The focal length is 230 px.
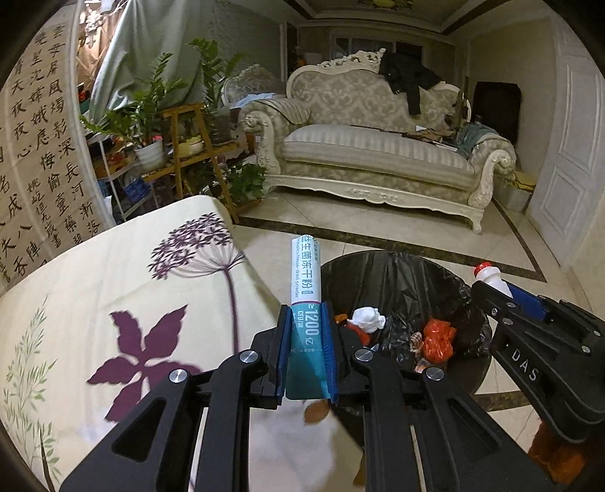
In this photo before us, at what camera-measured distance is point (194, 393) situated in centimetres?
6.1

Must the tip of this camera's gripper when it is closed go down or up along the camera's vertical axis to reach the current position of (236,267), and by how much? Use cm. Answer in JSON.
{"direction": "up", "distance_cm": 2.2}

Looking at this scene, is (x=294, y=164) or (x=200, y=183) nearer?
(x=200, y=183)

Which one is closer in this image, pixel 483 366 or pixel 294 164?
pixel 483 366

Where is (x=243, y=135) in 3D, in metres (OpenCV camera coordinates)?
(-0.707, -1.363, 2.343)

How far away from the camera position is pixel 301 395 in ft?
0.297

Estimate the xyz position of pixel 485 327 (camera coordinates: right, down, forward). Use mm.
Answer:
(241, 98, 231)

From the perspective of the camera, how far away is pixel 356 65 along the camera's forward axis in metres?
1.490

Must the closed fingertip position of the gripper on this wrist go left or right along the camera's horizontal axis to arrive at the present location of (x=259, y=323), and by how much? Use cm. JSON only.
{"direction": "left", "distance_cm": 3.6}

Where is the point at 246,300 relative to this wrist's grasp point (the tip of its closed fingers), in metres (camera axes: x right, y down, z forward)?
(-0.051, 0.005, 0.064)

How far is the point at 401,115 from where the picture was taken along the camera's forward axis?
60.18 inches

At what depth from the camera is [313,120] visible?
1739 mm

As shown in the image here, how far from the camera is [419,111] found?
4.699ft

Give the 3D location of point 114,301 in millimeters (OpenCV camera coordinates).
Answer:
(-209, 52, 186)

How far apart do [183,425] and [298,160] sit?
4.990 feet

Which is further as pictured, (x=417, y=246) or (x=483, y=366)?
(x=417, y=246)

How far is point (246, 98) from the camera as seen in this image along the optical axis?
2.204m

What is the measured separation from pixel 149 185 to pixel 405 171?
5.163ft

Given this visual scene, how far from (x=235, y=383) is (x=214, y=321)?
130 millimetres

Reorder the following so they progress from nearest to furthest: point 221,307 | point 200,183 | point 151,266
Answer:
point 221,307 → point 151,266 → point 200,183

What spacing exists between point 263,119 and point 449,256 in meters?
1.414

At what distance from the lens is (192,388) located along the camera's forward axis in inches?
2.41

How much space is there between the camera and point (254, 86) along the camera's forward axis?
2.597 meters

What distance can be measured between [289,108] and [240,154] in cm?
118.3

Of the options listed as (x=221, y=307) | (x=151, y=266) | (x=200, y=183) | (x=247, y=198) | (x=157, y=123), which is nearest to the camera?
(x=221, y=307)

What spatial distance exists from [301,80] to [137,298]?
2.160 meters

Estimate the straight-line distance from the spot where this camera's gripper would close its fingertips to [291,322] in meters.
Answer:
0.022
